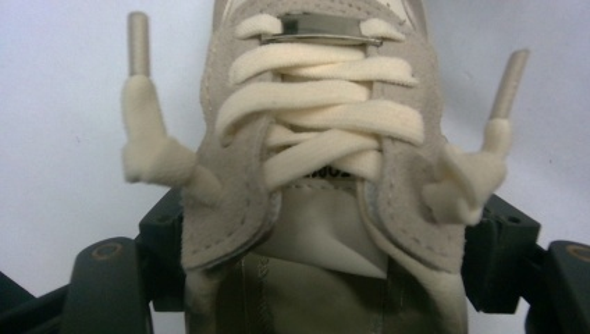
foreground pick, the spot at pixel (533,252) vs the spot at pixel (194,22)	The spot at pixel (533,252)
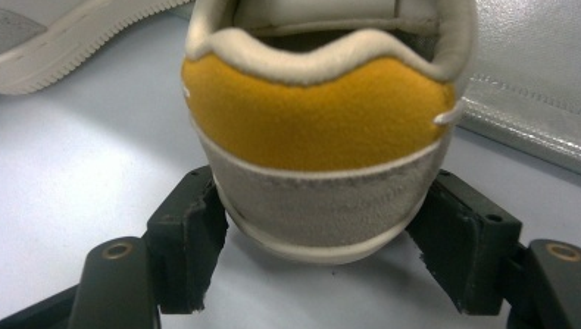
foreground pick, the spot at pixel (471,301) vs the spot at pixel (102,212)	The spot at pixel (471,301)
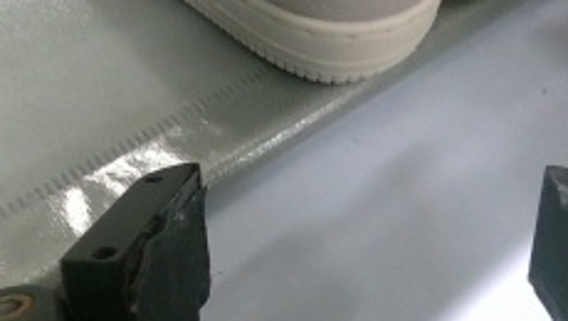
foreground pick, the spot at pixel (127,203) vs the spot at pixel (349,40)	The spot at pixel (127,203)
